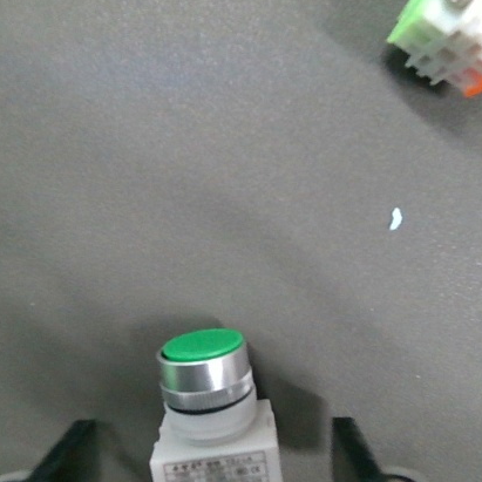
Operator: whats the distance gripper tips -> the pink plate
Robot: The camera can't see the pink plate from here.
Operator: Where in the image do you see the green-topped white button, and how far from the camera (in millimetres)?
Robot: (215, 433), 128 mm
